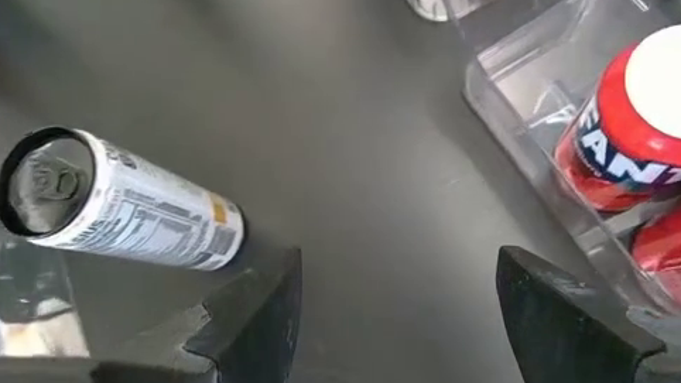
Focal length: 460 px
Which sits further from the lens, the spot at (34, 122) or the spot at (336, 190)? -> spot at (34, 122)
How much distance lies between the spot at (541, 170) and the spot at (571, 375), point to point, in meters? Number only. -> 0.253
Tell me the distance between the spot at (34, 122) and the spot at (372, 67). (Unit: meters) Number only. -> 0.316
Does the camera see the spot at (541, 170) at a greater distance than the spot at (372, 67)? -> nope
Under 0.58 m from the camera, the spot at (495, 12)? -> yep
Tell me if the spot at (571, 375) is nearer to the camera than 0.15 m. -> yep
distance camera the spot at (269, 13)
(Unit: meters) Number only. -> 0.400
